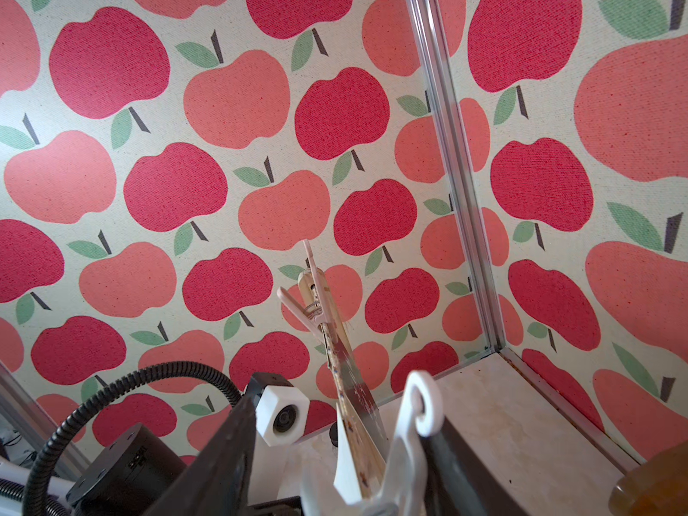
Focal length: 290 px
> what's the real distance the white peg @ <416, 401> to the point at <359, 108>
1: 0.555 m
2: 0.304 m
1
> Check if the point at <165, 269> is closer to camera than the white peg @ <416, 401>.
1: No
2: Yes
1
> how far away is the point at <177, 22> from the point at <19, 333>
1: 0.367 m
2: 0.650 m
2
> Of the point at <177, 22> and the point at <472, 234>, which is a longer way from the camera?
1: the point at <177, 22>
2: the point at <472, 234>
2
> Is the camera closer to the point at <359, 108> than to the point at <364, 266>?
1: Yes
2: No
1
> I'd like the distance from the camera to the point at <19, 333>.
1: 0.568 m
2: 0.314 m
3: 1.029 m
1
> how far away is the point at <472, 234> from the point at <165, 269>
1: 1.156 m
2: 2.046 m
3: 0.653 m
4: 3.623 m
3
> I want to know how far the point at <23, 266> is from the camera.
1: 0.531 m
2: 0.769 m
1
